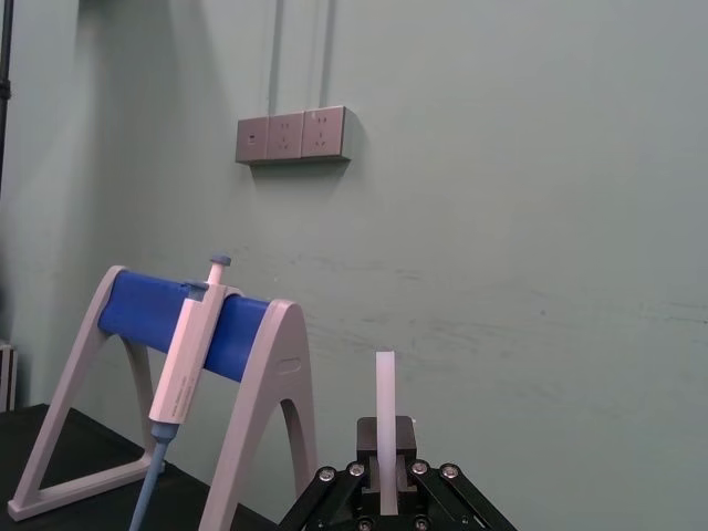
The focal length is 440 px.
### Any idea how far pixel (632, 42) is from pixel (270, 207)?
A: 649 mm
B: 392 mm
A

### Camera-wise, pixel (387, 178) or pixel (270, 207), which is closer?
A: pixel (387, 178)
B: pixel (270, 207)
A

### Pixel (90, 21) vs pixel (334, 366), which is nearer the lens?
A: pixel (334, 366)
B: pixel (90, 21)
A

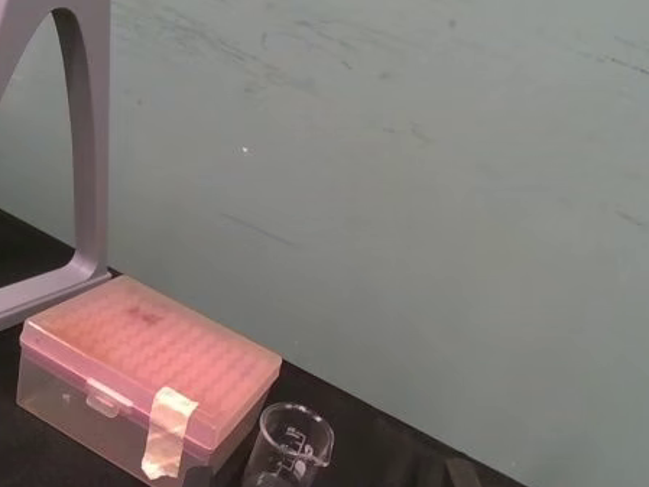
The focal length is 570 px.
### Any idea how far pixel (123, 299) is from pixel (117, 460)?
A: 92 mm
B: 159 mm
A

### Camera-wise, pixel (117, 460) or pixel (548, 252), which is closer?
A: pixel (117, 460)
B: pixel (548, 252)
A

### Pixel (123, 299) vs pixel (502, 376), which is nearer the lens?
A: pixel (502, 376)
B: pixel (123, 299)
B

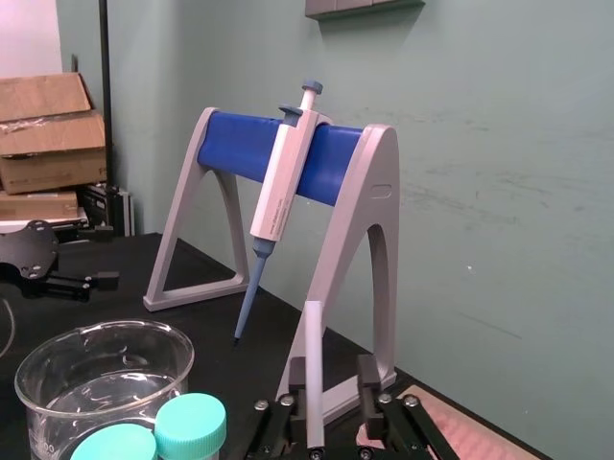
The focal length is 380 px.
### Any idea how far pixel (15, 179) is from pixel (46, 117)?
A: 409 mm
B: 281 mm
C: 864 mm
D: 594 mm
B

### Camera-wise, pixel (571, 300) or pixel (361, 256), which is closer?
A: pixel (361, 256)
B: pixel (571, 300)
B

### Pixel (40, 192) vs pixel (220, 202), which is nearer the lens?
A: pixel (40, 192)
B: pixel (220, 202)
B

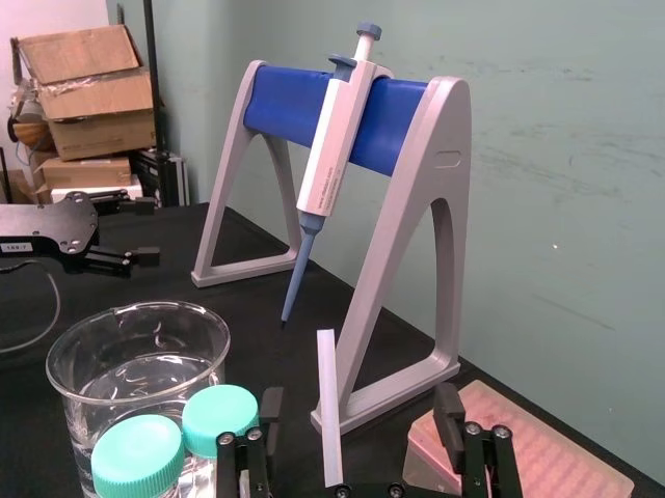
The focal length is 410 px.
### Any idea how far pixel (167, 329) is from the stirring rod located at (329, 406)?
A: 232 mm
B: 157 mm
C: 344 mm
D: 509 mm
B

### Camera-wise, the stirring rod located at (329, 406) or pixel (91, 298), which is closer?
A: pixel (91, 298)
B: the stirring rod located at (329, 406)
B

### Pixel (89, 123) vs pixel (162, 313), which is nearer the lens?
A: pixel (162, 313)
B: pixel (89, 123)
A

